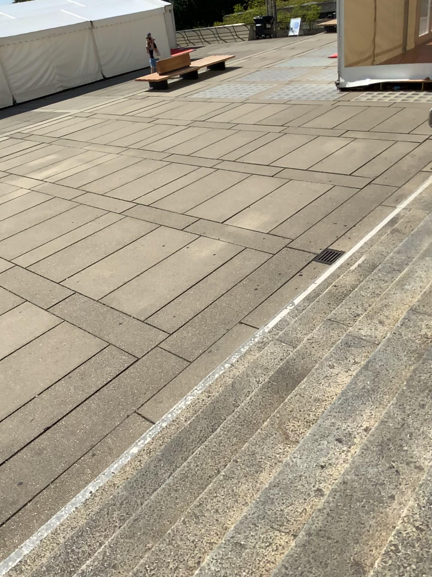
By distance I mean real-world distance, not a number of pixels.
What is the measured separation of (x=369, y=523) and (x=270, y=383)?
1439 mm

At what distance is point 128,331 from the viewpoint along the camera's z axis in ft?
15.1

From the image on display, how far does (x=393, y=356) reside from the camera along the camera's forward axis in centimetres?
268

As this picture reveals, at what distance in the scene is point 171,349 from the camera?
424 cm

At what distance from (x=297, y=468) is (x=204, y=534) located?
1.64 ft

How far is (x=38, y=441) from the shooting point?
3484 mm

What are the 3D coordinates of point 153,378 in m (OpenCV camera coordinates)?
(-0.51, 0.79, 3.91)

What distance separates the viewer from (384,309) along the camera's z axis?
335 cm

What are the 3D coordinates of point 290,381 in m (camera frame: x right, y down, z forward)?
(0.49, 0.63, 3.07)

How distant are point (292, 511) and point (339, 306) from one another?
206cm

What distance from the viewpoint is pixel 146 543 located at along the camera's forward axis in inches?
89.4

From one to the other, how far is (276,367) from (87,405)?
153 centimetres

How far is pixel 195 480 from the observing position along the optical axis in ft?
8.25

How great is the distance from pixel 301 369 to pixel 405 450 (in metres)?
1.18

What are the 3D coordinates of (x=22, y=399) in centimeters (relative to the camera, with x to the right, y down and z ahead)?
(-157, 95, 389)

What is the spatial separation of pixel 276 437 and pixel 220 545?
2.31 ft

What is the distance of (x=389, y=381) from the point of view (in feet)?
8.07

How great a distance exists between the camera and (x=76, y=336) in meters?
4.56
